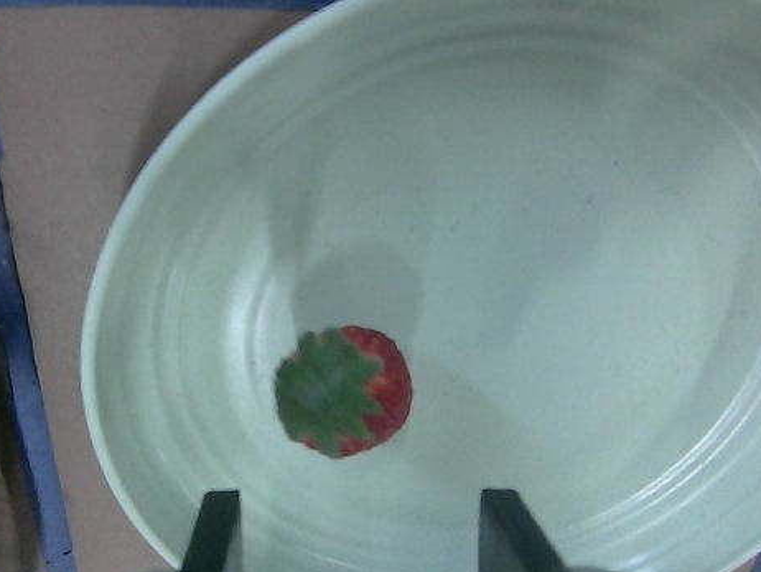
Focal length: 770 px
How far is the plate @ (531, 162) from where the picture was taken in mm? Answer: 170
I'd like to know the width of the strawberry @ (345, 384). Use mm. Answer: 35
